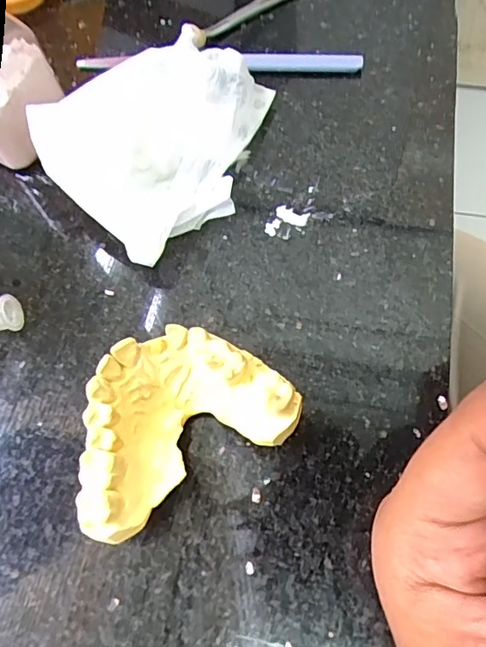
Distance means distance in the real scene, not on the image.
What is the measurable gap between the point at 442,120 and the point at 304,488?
17.2 cm

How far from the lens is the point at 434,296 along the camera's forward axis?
19.3 centimetres

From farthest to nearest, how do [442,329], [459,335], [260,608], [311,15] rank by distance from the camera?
[459,335]
[311,15]
[442,329]
[260,608]

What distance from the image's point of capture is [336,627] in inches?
6.10

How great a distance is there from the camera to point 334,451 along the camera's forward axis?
6.87 inches

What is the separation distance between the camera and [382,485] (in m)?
0.17

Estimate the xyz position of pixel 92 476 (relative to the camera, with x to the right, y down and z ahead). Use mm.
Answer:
(-42, 43, 152)

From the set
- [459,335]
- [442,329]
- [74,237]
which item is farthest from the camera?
[459,335]

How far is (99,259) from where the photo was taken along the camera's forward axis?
21.2cm

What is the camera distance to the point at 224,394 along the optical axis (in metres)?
0.17

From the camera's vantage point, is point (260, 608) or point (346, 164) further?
point (346, 164)

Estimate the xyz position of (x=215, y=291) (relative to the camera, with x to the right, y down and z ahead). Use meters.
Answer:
(-0.011, -0.013, 0.202)

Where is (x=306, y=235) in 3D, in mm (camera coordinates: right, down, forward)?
(26, -36, 208)

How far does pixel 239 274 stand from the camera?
0.20m

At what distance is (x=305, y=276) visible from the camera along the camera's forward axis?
0.20 m

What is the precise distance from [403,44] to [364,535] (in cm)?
22.6

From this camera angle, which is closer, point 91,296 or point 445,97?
point 91,296

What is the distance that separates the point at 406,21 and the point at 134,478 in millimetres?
249

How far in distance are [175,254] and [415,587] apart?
0.14m

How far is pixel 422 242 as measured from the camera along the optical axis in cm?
20.2

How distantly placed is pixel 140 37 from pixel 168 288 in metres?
0.15

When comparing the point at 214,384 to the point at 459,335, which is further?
the point at 459,335

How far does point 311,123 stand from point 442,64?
0.08 m
